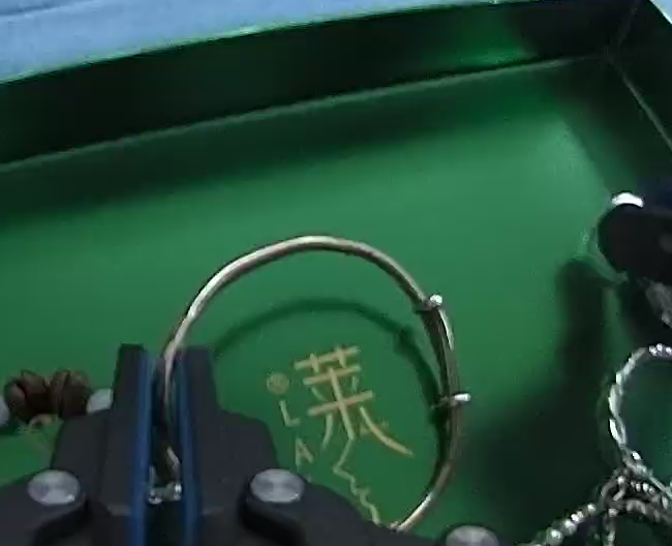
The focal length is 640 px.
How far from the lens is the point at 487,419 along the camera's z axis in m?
0.149

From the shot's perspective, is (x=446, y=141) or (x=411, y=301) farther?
(x=446, y=141)

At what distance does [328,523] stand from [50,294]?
0.099 meters

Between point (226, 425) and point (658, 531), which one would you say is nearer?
point (226, 425)

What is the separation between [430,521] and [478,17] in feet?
0.450

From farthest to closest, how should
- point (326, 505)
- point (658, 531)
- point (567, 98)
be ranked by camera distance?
point (567, 98) → point (658, 531) → point (326, 505)

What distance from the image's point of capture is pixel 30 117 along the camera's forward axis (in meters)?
0.146

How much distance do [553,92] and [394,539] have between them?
165mm

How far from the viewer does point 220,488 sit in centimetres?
8.5

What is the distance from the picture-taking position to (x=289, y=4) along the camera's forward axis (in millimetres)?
215

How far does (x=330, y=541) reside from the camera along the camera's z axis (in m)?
0.076

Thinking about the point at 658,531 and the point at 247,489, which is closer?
the point at 247,489

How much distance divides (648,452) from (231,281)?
120 mm

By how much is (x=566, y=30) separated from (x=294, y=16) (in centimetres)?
9.7

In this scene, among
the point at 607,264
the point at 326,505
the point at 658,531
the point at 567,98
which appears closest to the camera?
the point at 326,505

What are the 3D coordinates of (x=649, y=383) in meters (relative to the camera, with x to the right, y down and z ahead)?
(0.089, 0.032, 0.161)

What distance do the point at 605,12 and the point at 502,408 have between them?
138 mm

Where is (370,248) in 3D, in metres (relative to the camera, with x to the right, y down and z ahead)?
(0.008, -0.006, 0.154)

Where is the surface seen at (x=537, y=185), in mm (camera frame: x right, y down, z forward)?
(62, -24, 184)

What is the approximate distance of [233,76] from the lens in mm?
161

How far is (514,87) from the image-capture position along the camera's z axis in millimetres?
200

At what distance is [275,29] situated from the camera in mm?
153

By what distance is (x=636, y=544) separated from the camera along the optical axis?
140 millimetres
